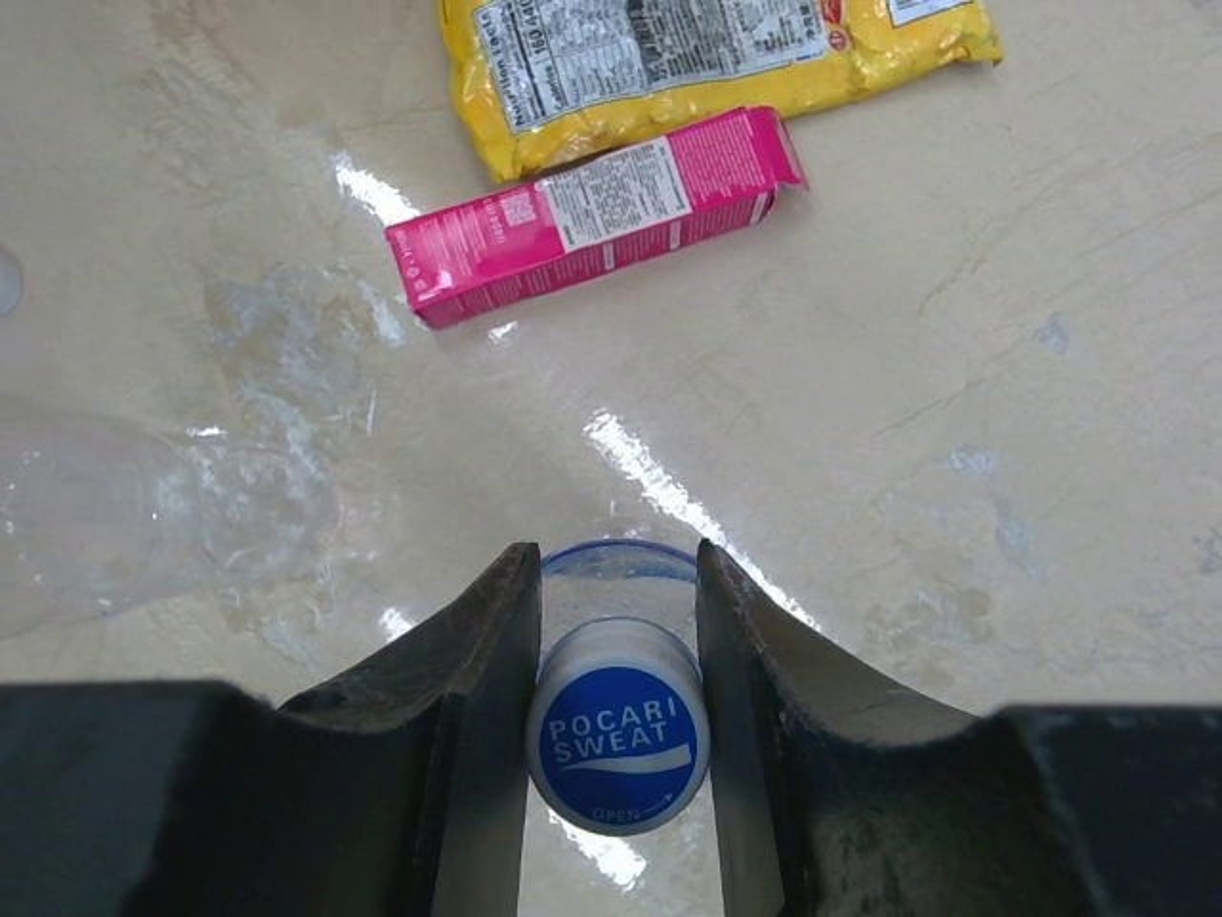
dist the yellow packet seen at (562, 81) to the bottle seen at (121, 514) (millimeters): 266
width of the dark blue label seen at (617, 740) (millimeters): 24
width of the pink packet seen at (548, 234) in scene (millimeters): 44
